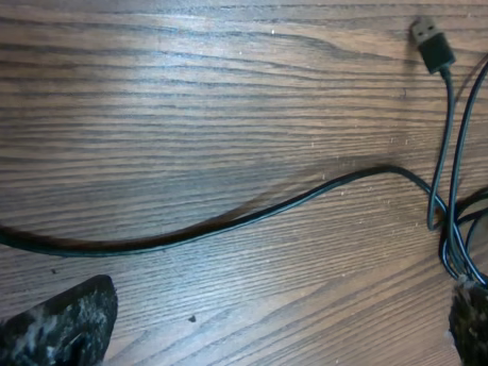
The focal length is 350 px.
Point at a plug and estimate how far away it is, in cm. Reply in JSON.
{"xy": [434, 48], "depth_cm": 20.1}
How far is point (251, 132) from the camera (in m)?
0.182
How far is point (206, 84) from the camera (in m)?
0.165
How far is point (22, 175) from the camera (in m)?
0.146
